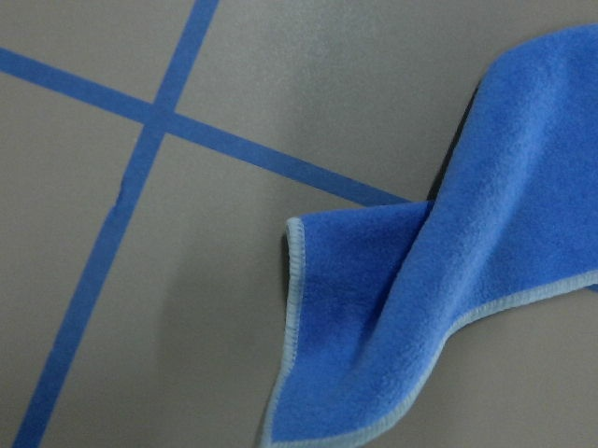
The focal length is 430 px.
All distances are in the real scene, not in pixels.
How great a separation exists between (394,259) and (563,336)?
0.098m

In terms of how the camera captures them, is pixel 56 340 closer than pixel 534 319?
Yes

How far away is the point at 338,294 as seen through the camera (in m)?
0.197

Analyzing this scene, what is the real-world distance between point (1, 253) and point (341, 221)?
5.77 inches

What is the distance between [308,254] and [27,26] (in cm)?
16.0

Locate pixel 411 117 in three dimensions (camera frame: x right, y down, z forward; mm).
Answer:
(54, -52, 211)

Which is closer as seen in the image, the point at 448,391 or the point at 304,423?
the point at 304,423

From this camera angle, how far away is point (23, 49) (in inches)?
7.43

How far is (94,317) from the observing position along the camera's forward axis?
0.186m

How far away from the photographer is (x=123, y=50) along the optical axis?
0.638 ft

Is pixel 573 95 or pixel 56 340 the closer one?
pixel 56 340

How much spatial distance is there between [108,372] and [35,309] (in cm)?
4.1

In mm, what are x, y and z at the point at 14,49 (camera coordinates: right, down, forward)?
(-125, -76, 188)

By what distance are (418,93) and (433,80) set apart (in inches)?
0.41

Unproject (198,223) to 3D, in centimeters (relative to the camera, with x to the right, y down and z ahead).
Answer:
(-4.6, 0.0, 19.4)

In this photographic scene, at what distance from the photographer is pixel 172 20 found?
0.198 m

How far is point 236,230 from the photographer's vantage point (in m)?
0.196

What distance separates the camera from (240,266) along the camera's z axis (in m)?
0.196

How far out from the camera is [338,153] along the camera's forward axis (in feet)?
0.672

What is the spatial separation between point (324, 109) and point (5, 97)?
0.462 ft

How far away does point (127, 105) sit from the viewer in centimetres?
19.3
